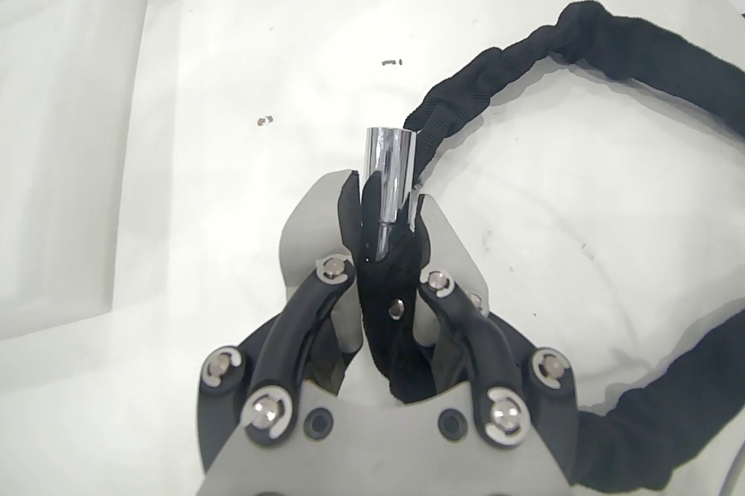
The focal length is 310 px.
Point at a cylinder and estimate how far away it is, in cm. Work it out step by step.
Location: (389, 147)
Edges: (386, 252), (390, 127)
Apparent size = √((390 - 386)² + (252 - 127)²) = 125 px
Physical size ≈ 5.0 cm
Depth = focal length · physical size / apparent size = 310 · 5.0 / 125 = 12.4 cm
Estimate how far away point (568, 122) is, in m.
0.150
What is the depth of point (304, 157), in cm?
16.4
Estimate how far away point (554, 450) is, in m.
0.055
